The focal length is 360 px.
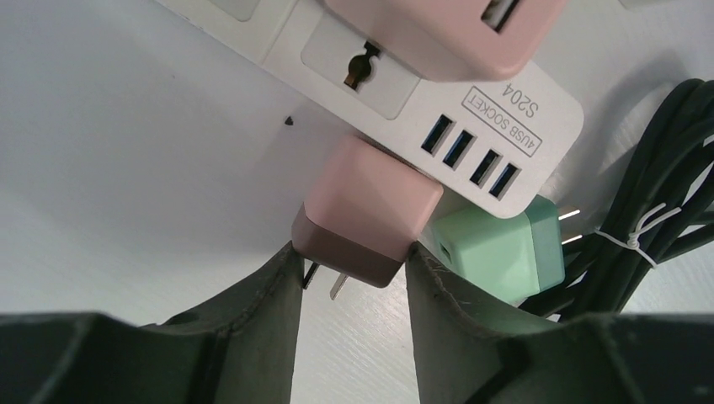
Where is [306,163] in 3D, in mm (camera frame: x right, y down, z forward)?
(-20, -15, 139)

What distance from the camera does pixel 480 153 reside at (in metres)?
0.120

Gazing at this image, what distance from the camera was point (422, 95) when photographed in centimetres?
11.0

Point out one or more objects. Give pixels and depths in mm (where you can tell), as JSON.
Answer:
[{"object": "USB strip", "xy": [429, 88], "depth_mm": 109}, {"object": "bundled cord", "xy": [665, 184]}, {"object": "adapter", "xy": [497, 252], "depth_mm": 140}, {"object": "plug", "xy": [370, 210], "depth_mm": 123}]

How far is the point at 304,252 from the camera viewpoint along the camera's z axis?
127 mm

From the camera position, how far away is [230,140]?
0.131 m

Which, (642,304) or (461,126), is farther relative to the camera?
(642,304)

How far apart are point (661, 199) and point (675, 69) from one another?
0.193 feet

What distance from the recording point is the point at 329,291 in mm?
161

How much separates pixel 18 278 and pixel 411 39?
0.160 m

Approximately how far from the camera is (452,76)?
0.086m

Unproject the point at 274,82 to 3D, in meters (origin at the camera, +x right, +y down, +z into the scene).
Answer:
(-0.030, -0.043, 0.127)

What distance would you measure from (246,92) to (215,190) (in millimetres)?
38

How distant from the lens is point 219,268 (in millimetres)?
147

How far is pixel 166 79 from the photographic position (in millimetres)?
120

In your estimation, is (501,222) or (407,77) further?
(501,222)

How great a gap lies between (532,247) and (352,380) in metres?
0.109
